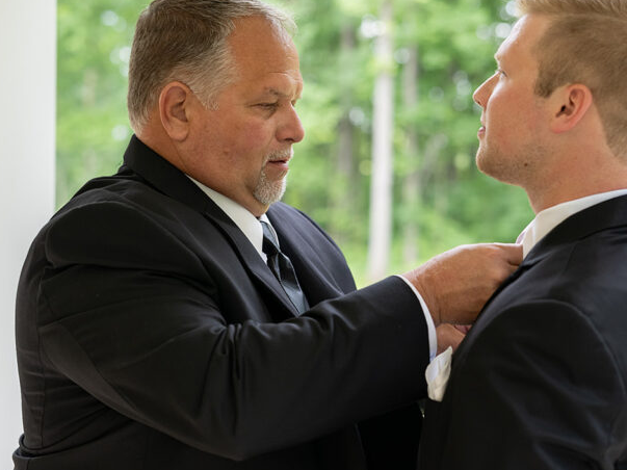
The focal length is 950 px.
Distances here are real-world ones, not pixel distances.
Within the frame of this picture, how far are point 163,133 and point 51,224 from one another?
28cm

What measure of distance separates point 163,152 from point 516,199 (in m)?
5.95

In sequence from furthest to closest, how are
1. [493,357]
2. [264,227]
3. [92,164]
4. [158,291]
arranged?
1. [92,164]
2. [264,227]
3. [158,291]
4. [493,357]

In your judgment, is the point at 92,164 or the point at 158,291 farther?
the point at 92,164

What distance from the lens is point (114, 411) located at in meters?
1.60

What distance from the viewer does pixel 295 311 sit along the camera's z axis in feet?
5.56

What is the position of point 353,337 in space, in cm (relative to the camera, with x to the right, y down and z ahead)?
(6, 15, 144)

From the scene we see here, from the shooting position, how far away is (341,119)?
801cm

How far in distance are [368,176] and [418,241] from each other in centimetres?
78

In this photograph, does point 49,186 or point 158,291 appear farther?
point 49,186

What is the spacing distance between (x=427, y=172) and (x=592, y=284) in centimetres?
667

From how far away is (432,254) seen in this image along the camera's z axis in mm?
7656

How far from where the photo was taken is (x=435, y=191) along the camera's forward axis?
789cm

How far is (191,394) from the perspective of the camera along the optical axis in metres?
1.38

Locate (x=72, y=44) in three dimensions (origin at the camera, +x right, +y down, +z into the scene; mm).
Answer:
(-1967, -1556, 7731)

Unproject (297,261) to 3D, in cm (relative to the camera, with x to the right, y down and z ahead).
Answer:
(-3, 5, 193)

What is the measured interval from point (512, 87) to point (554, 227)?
21cm

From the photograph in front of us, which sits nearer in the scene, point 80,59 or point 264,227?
point 264,227

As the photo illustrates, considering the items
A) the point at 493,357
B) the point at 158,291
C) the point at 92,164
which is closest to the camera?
the point at 493,357

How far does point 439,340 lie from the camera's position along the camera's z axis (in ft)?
5.08

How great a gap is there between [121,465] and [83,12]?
680cm

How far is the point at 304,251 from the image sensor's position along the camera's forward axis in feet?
6.45

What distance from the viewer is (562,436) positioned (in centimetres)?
119
